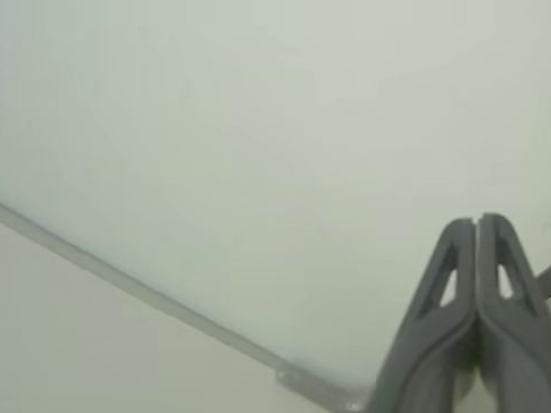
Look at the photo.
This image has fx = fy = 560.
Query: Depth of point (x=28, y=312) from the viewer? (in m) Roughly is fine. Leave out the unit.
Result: 1.05
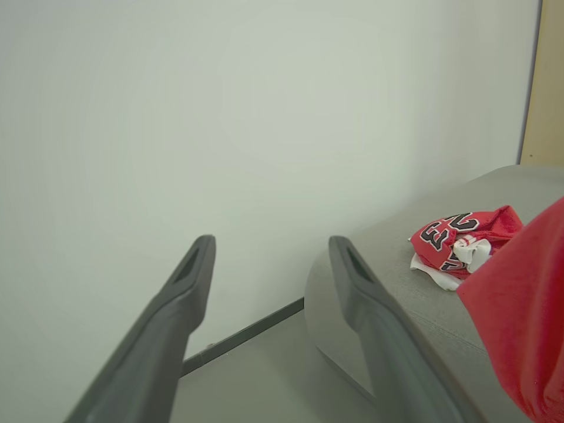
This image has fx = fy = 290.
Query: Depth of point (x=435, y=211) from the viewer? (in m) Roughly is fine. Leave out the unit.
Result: 0.82
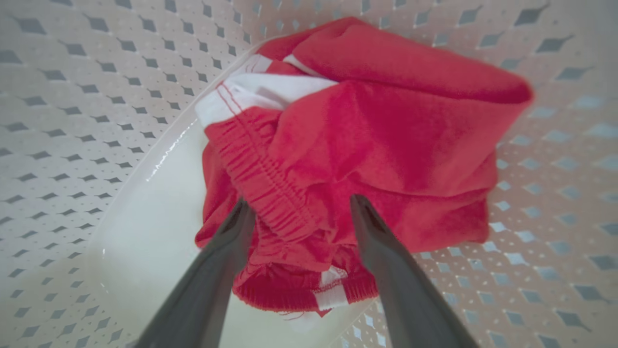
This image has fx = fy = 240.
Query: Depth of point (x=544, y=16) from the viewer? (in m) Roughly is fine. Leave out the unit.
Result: 0.07
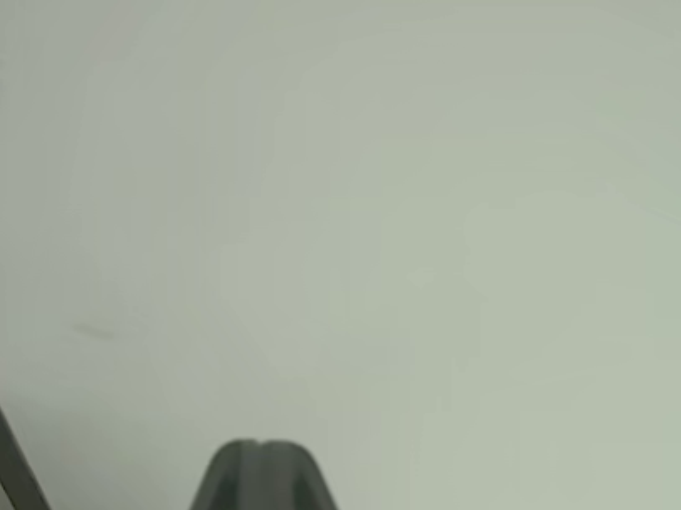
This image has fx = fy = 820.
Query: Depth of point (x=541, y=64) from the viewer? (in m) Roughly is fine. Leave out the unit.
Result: 0.76
